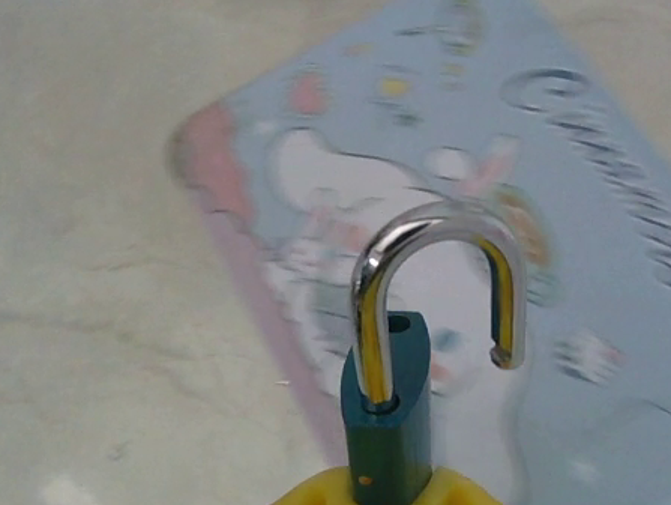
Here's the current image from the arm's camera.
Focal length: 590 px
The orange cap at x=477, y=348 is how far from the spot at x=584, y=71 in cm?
no orange cap in view

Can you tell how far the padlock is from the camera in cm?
roughly 7.5cm

